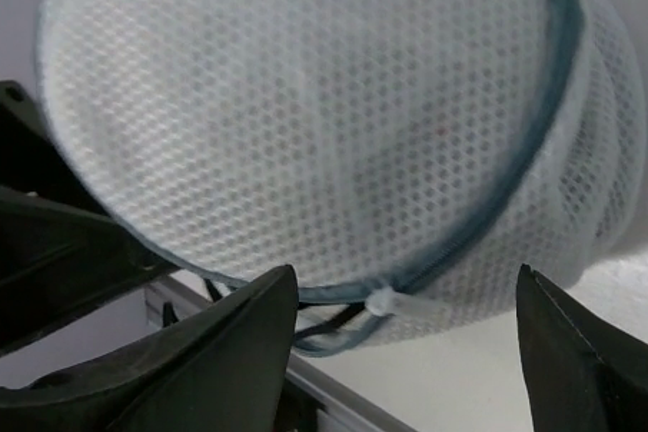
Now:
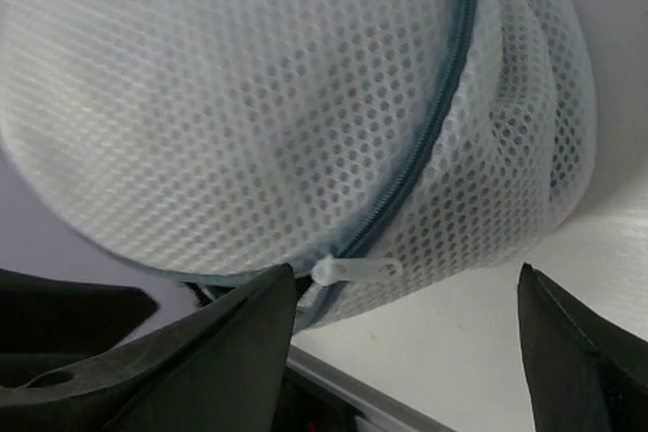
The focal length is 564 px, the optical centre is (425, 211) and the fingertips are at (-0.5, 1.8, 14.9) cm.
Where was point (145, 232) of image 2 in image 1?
[197, 231]
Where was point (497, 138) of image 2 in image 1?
[562, 193]
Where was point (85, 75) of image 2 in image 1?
[163, 60]
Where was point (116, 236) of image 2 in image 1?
[163, 230]
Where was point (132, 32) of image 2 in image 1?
[226, 27]
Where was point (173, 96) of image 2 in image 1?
[260, 102]
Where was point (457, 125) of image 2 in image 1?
[538, 181]
